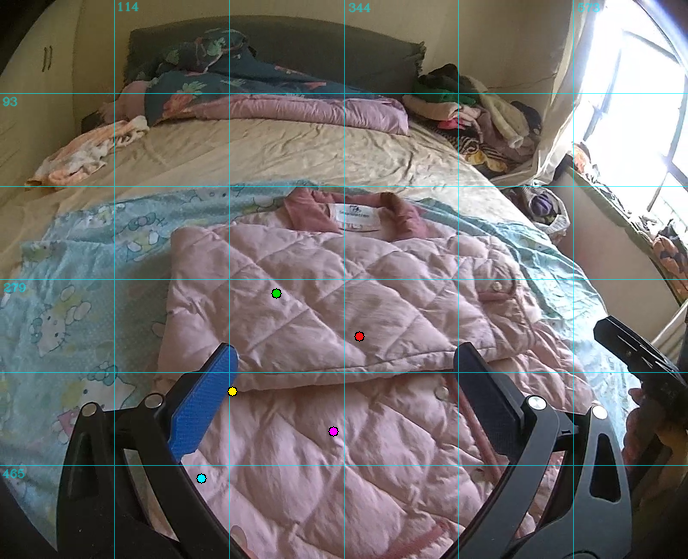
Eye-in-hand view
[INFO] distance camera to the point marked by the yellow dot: 0.193 metres
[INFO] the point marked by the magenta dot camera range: 0.188 metres
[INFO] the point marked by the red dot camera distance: 0.218 metres
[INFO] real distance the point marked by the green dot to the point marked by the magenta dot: 0.129 metres
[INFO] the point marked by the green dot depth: 0.231 metres
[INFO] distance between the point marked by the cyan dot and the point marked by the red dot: 0.177 metres
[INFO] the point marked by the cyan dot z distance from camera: 0.131 metres
